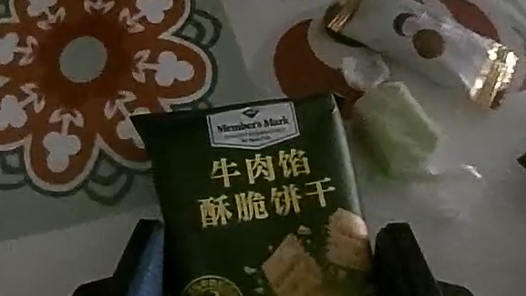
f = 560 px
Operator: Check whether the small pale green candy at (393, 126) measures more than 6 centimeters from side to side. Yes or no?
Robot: no
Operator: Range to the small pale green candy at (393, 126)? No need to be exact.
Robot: Roughly 14 centimeters from the viewpoint.
